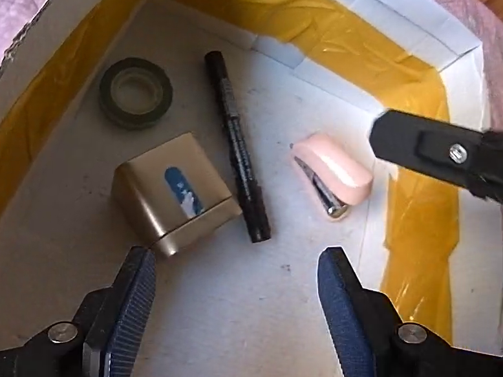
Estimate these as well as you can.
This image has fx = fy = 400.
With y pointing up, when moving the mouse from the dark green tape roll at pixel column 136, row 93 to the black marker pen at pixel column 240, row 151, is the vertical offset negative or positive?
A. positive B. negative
B
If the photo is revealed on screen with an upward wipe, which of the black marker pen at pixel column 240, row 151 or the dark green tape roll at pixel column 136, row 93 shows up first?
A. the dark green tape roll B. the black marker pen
B
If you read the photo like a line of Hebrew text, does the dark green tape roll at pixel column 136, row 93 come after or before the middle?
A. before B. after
B
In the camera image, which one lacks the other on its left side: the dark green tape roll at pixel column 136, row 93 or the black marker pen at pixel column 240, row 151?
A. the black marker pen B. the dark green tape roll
B
